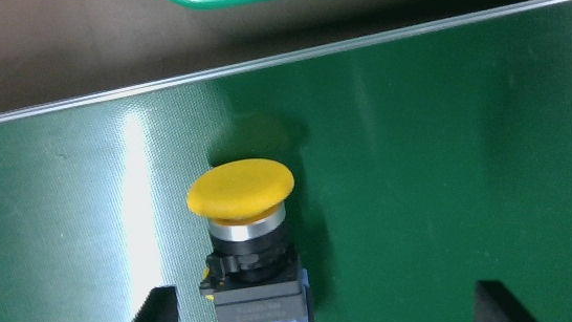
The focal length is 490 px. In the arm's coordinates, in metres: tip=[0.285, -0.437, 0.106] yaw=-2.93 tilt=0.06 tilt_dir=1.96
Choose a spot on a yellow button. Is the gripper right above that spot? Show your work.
Yellow button: pixel (241, 189)
Going straight down, the gripper lands at: (314, 240)
Offset right in the image ≈ -0.027 m
Offset up in the image ≈ 0.030 m
Image right, in the arm's axes = (cos(yaw), sin(yaw)) = (cos(-2.93), sin(-2.93)) = (-0.978, -0.210)
Image up, in the arm's axes = (-sin(yaw), cos(yaw)) = (0.210, -0.978)
Move = offset right * image right + offset up * image up = -0.027 * (-0.978, -0.210) + 0.030 * (0.210, -0.978) = (0.033, -0.024) m
Target = tip + move = (0.285, -0.437) + (0.033, -0.024) = (0.318, -0.461) m
Distance to move = sqrt(0.033^2 + (-0.024)^2) = 0.041 m
Lined up (within 0.02 m)? 0.041 >= 0.02, so no
